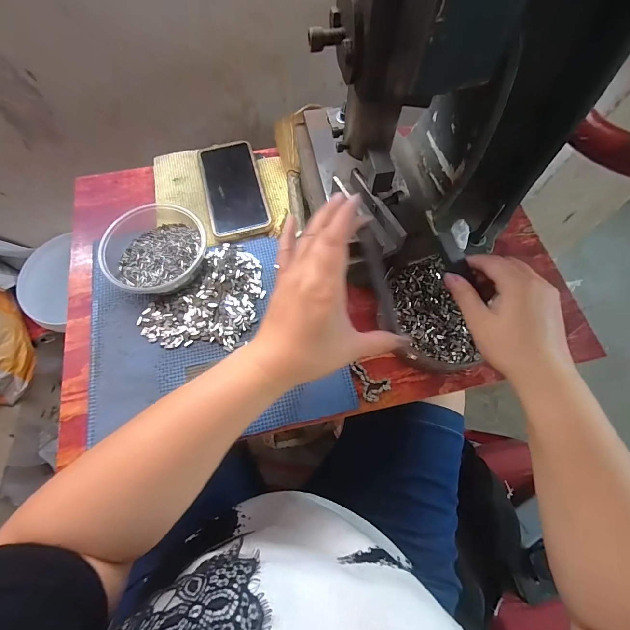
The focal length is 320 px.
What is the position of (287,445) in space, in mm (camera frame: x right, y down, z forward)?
(-88, 414, 1027)

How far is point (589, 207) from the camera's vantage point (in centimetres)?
68.2

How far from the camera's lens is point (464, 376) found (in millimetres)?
361

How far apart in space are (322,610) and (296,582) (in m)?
0.022

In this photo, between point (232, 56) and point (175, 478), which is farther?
point (232, 56)

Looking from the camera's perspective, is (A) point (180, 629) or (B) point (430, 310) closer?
(A) point (180, 629)

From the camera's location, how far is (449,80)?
18.9 centimetres

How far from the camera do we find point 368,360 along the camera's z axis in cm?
36.3

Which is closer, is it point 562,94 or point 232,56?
point 562,94

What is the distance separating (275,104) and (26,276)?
30.72 inches

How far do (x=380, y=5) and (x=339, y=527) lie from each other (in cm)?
40.2

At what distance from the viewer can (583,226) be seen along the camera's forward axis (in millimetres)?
754

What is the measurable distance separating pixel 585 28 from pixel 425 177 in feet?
0.513

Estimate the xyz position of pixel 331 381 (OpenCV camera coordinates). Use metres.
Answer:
(0.018, 0.072, 0.351)

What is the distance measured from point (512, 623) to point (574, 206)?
77.5 centimetres

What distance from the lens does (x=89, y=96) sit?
56.2 centimetres

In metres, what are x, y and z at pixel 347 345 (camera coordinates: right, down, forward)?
(0.025, 0.024, 0.254)

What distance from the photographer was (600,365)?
1060 millimetres

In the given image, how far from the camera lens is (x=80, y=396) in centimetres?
36.2

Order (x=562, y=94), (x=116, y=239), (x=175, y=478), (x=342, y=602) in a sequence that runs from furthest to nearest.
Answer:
(x=116, y=239), (x=562, y=94), (x=175, y=478), (x=342, y=602)

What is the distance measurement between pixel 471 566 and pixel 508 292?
1.491 feet

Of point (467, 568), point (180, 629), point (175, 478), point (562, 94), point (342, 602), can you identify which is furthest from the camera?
point (467, 568)

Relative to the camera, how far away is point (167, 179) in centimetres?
45.9
